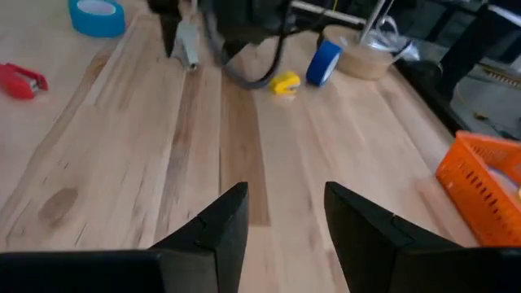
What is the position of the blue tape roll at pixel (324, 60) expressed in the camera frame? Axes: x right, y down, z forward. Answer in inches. (3.1, -4.6, 14.2)
